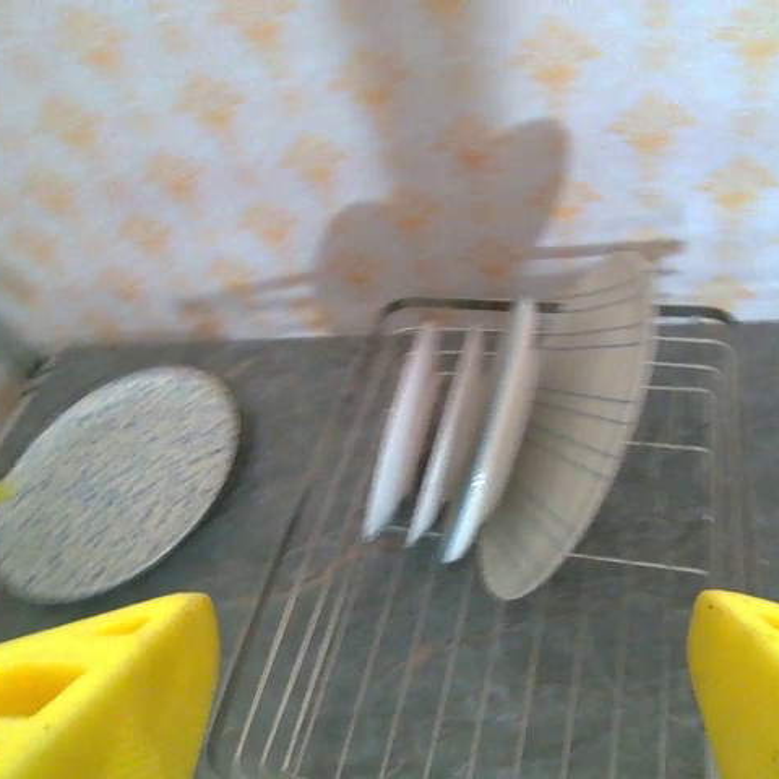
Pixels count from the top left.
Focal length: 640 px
the dish rack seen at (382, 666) vertical offset from gripper line, tool frame - Down: 34 centimeters.
lateral gap from the fingertips to the dish rack - Left: 5 centimeters.
TCP to the smaller pale plate seen at (453, 450) along tool axis - 29 centimeters.
forward distance from the jaw tips along the gripper's axis to the dish rack - 28 centimeters.
